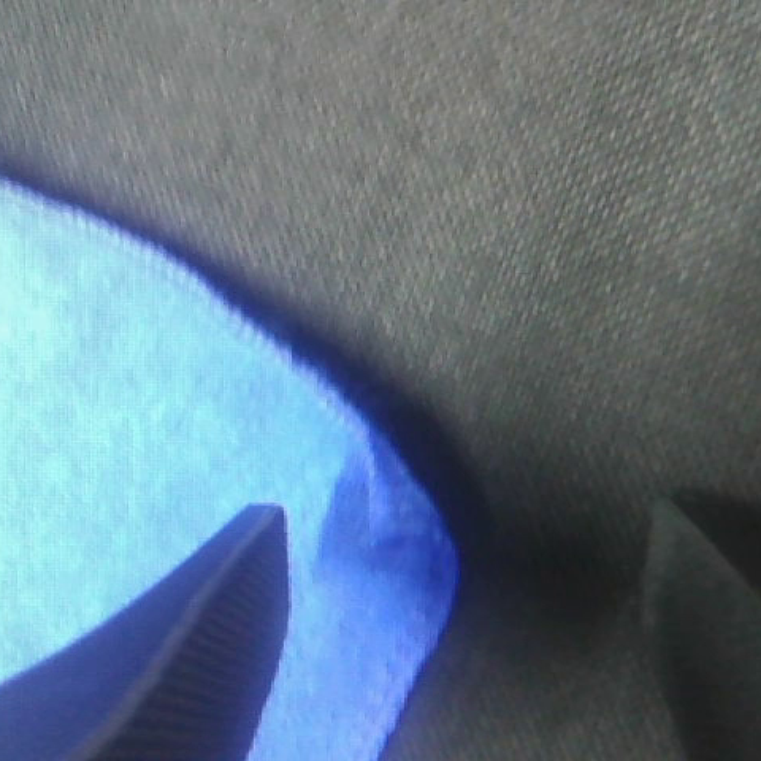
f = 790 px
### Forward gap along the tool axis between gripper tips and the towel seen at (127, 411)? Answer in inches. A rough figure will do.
1 inch

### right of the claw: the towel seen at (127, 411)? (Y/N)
N

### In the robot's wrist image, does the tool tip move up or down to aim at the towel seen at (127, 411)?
Up

